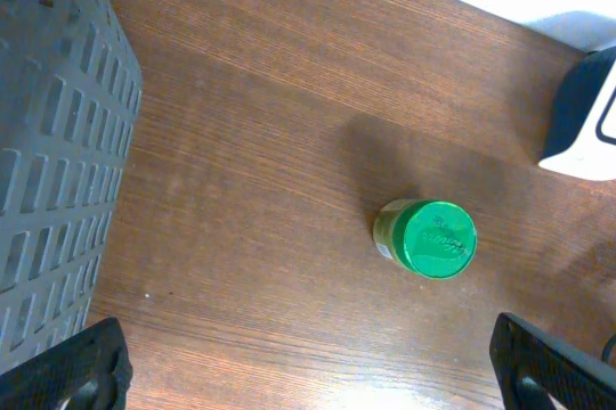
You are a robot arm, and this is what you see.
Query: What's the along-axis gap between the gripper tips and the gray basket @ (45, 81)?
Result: About 97 mm along the axis.
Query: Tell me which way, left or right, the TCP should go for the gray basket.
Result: Pretty sure it's left.
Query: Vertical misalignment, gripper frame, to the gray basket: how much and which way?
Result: Should be 51 mm up.
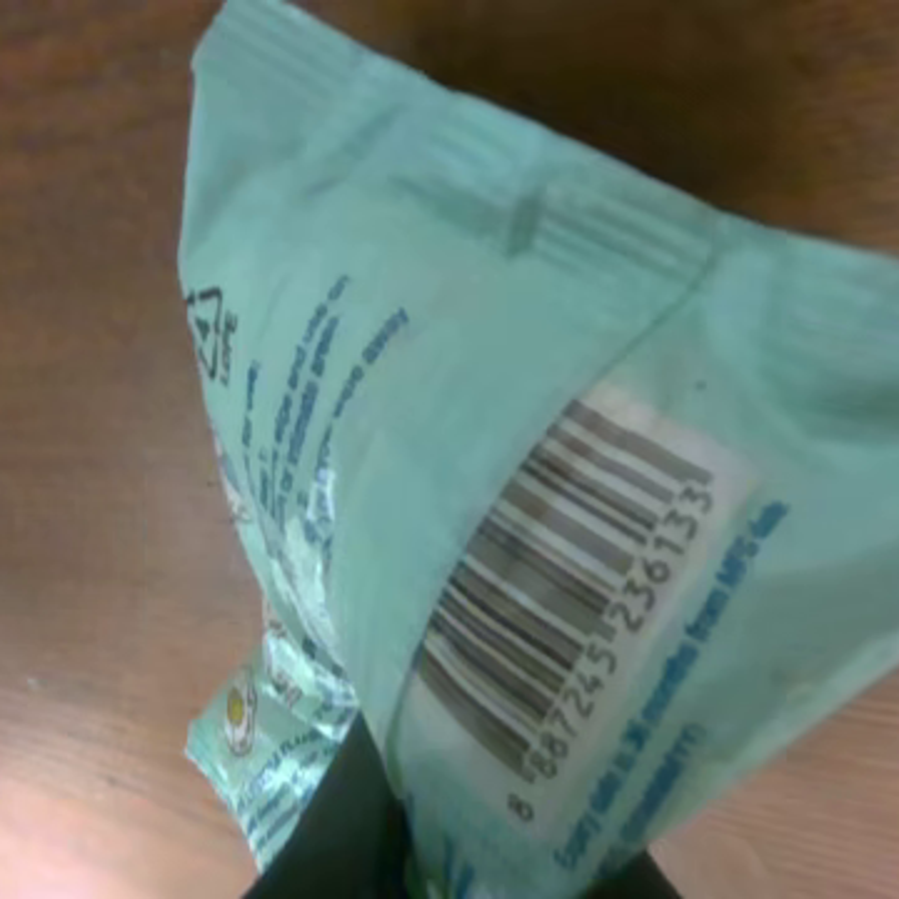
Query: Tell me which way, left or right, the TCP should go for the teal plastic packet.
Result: Pretty sure it's right.
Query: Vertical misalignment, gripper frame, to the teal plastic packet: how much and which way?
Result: Should be 45 mm up.
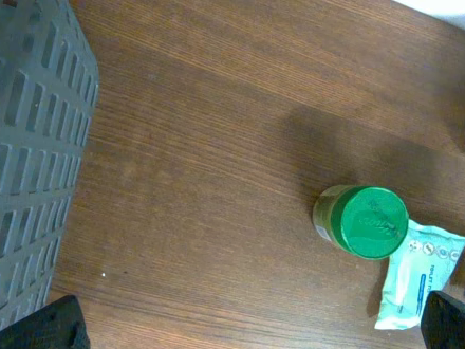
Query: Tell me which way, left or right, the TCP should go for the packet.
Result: Pretty sure it's right.
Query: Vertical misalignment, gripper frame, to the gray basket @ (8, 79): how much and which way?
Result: Should be 49 mm up.
